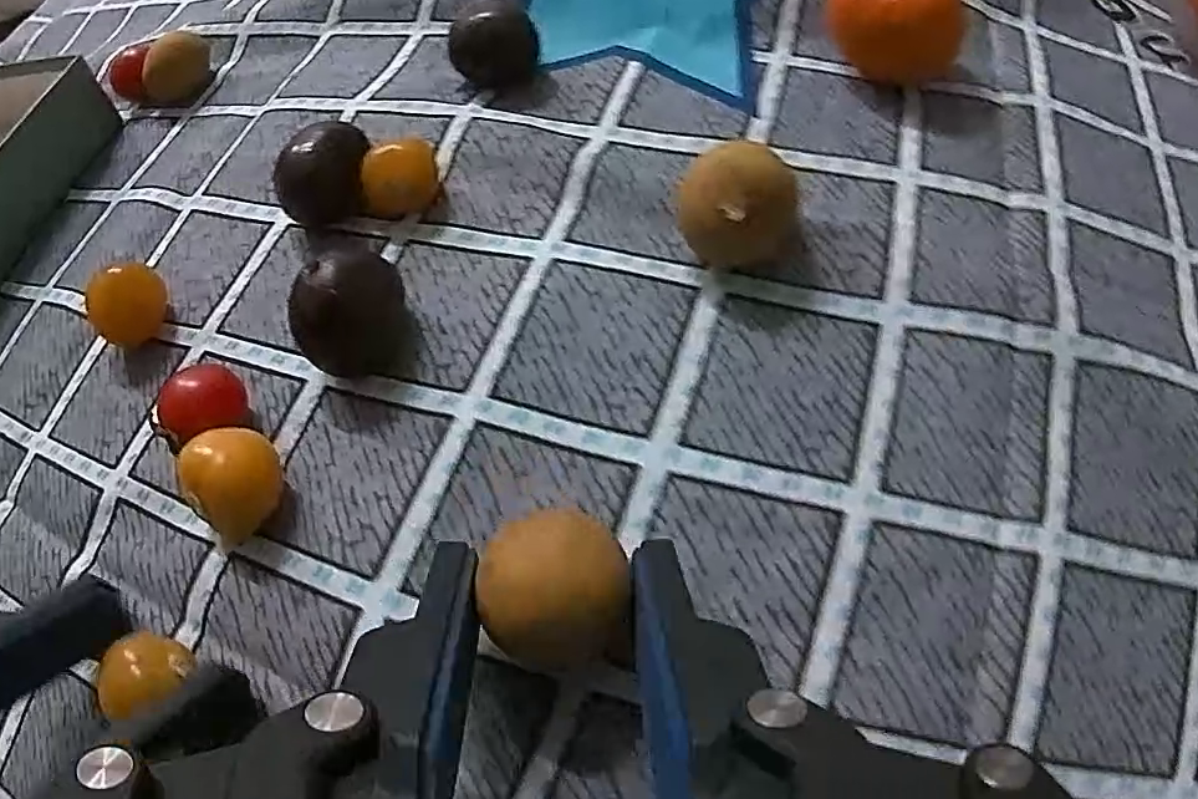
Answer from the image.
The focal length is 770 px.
To line the tan round fruit located at (551, 604) up vertically with the loose mandarin located at (896, 14) in the picture, must the tan round fruit located at (551, 604) slide to the right?
[A] yes
[B] no
A
If a vertical line swept across the image from left to right, which would it hit last: the loose mandarin located at (896, 14) or the blue star?
[A] the loose mandarin
[B] the blue star
A
Compared with the blue star, does the tan round fruit located at (551, 604) have more room between it and the photo's top edge?
[A] yes
[B] no
A
Reading the picture upward from its lower edge, which comes last, the blue star or the tan round fruit located at (551, 604)?
[A] the blue star
[B] the tan round fruit
A
If this photo were rotated a full 360 degrees, would the tan round fruit located at (551, 604) end up to the right or left of the olive fruit located at (735, 202)?
[A] left
[B] right
A
